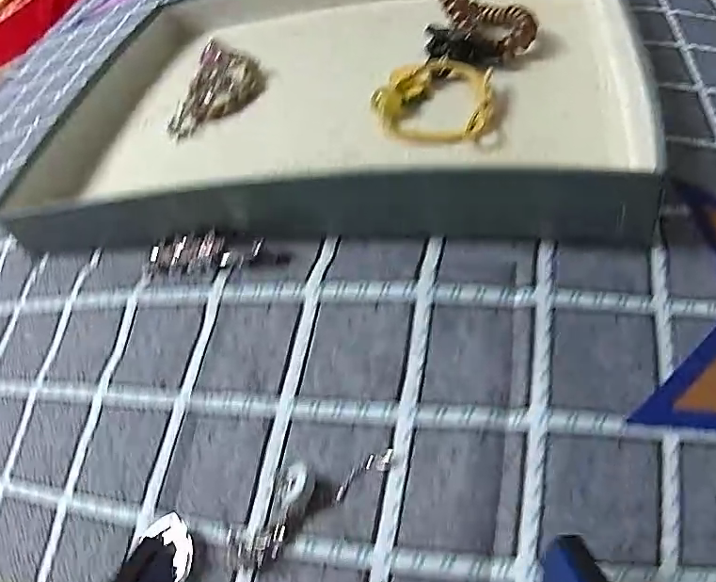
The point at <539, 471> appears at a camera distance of six inches.
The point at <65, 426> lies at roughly eight inches from the camera.
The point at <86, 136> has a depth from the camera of twelve inches.
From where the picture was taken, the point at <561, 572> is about three inches away.
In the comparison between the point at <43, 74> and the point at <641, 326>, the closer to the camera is the point at <641, 326>.
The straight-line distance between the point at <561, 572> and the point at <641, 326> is four inches.
